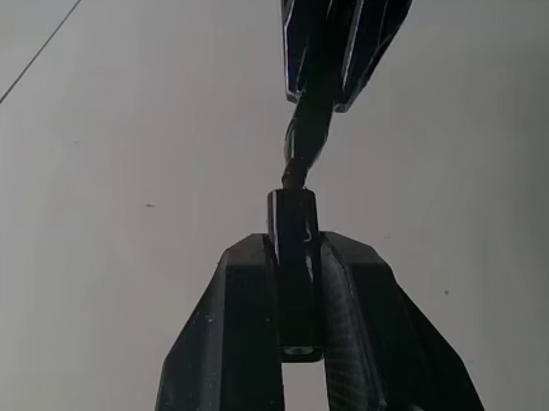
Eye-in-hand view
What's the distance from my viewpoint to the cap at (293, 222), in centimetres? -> The distance between the lens and the cap at (293, 222) is 9.9 centimetres.
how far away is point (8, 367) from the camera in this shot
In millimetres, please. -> The camera is separated from point (8, 367) by 169 millimetres.
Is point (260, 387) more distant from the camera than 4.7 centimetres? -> Yes.
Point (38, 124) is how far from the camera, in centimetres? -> The camera is separated from point (38, 124) by 25.6 centimetres.
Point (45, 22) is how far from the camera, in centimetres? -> Point (45, 22) sits 32.2 centimetres from the camera.
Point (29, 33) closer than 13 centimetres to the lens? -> No.
